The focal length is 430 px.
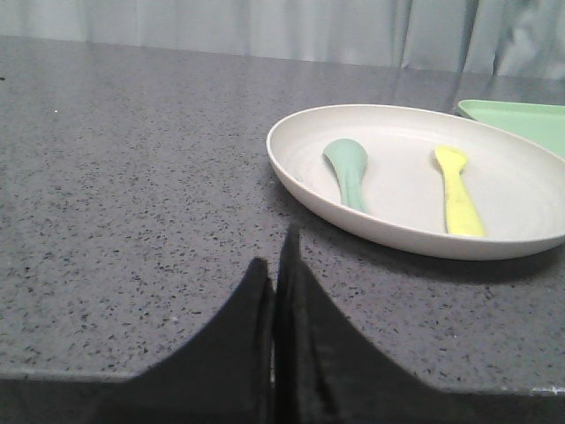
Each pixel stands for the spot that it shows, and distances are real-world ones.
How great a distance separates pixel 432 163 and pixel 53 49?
1.884 feet

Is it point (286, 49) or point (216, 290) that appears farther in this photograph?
point (286, 49)

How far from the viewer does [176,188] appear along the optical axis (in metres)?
0.301

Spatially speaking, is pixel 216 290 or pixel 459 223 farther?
pixel 459 223

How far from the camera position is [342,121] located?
0.401m

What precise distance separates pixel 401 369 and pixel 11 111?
44.4 cm

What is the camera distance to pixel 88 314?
0.193m

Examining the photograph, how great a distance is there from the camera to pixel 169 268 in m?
0.224

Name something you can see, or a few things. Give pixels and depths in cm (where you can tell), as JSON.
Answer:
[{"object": "teal spoon-like utensil", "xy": [350, 172], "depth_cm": 32.0}, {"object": "pale-yellow fork", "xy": [459, 195], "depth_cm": 30.5}, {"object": "cream plate", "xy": [291, 169]}]

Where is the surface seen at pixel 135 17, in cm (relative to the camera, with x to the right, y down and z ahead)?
(-23.3, -27.7, 68.9)

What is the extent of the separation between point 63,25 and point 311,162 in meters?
0.559

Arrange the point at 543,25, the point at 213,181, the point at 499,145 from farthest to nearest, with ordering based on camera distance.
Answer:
the point at 543,25, the point at 499,145, the point at 213,181

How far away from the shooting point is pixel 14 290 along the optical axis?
0.203 meters

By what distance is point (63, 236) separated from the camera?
24.2 centimetres

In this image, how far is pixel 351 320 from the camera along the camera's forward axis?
0.202m

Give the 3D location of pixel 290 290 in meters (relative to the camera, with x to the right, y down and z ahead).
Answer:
(0.002, 0.023, 0.101)

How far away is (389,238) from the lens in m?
0.238

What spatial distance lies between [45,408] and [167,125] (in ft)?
0.926
